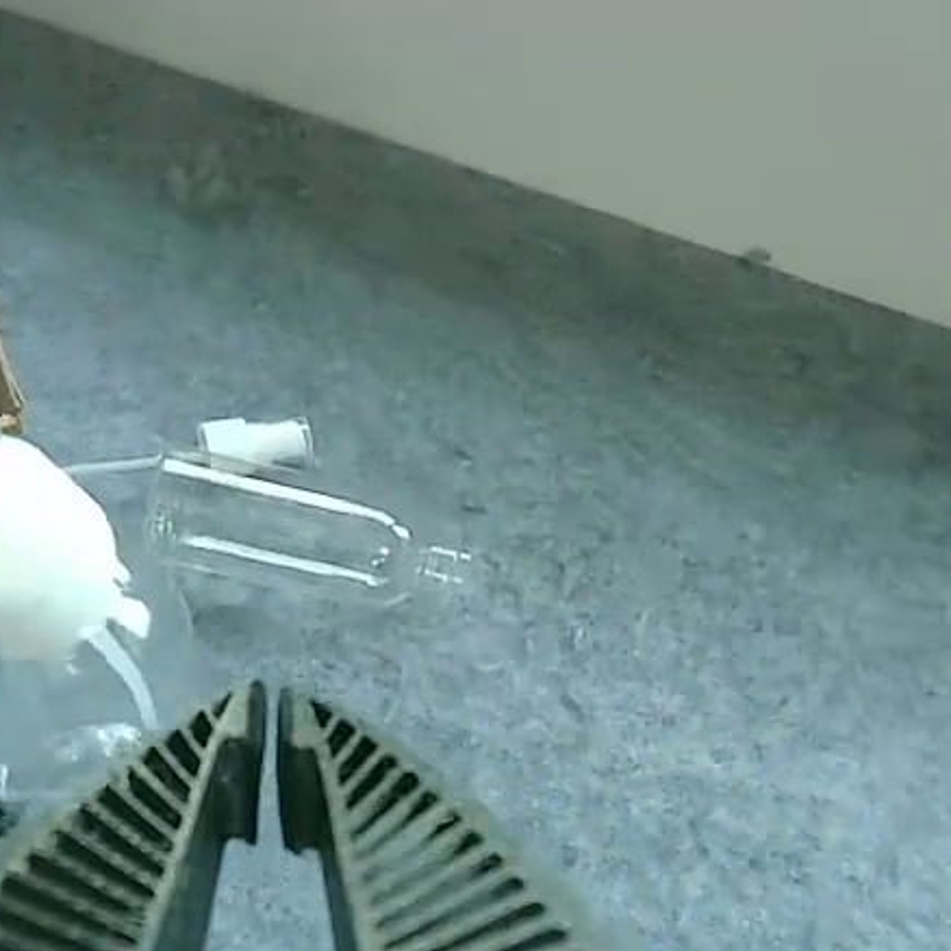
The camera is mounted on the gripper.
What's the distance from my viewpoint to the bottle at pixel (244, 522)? 36.5 centimeters
